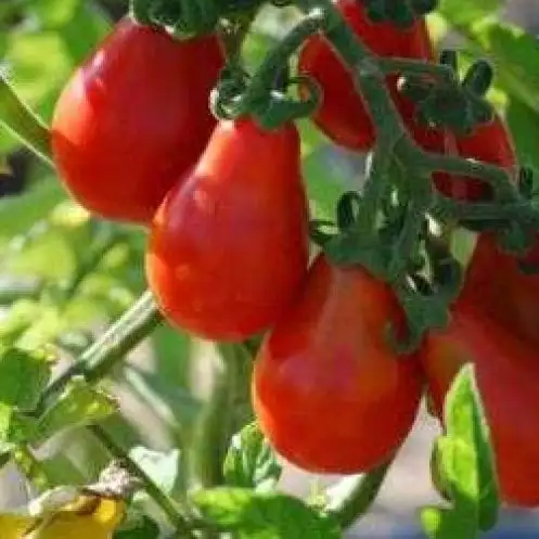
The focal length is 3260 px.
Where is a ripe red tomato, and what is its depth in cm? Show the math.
Pixel: (232, 234)
Edges: (202, 334), (262, 130)
Size in the image = sqrt((262 - 202)^2 + (334 - 130)^2) = 213 px
Physical size ≈ 4.6 cm
Distance = focal length * physical size / size in the image = 3260 * 4.6 / 213 = 70.4 cm
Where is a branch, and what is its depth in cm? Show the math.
Pixel: (110, 346)
Edges: (37, 409), (156, 307)
Size in the image = sqrt((156 - 37)^2 + (409 - 307)^2) = 157 px
Physical size ≈ 3.6 cm
Distance = focal length * physical size / size in the image = 3260 * 3.6 / 157 = 74.8 cm
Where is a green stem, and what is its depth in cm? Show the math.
Pixel: (221, 415)
Edges: (202, 486), (241, 345)
Size in the image = sqrt((241 - 202)^2 + (486 - 345)^2) = 146 px
Physical size ≈ 4.1 cm
Distance = focal length * physical size / size in the image = 3260 * 4.1 / 146 = 91.5 cm
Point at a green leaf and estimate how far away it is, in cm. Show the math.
Pixel: (462, 467)
Edges: (460, 537), (466, 366)
Size in the image = sqrt((466 - 460)^2 + (537 - 366)^2) = 171 px
Physical size ≈ 3.5 cm
Distance = focal length * physical size / size in the image = 3260 * 3.5 / 171 = 66.7 cm
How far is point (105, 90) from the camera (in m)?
0.724
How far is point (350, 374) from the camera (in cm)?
70.8
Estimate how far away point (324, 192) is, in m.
0.909
